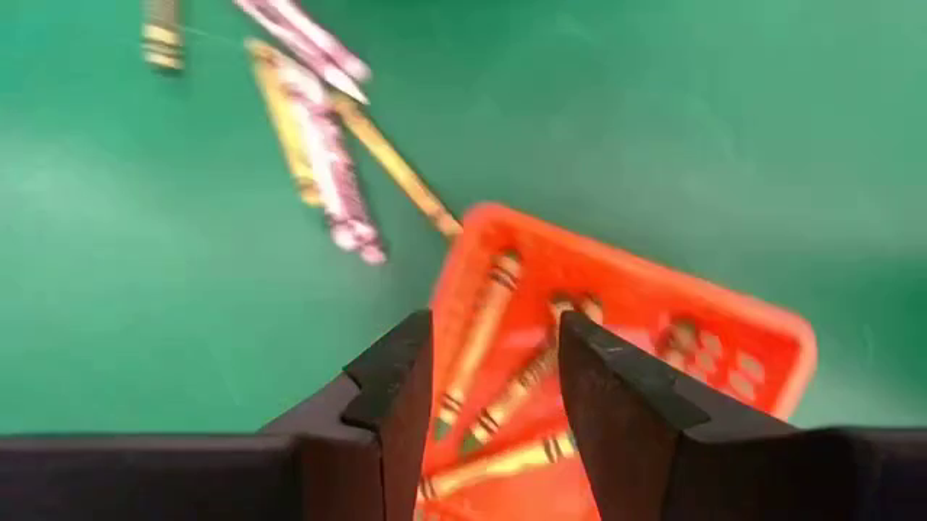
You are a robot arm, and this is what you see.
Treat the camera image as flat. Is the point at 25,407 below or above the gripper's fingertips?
Below.
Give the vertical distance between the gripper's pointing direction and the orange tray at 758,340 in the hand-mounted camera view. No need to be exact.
3cm down.
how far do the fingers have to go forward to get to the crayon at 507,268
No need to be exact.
About 9cm.
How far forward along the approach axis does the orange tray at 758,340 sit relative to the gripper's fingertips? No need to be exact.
About 4cm.
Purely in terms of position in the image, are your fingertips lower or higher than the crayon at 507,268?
Lower.
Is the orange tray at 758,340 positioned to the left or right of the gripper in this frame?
Right.
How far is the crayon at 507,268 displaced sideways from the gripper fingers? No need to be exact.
1cm right.
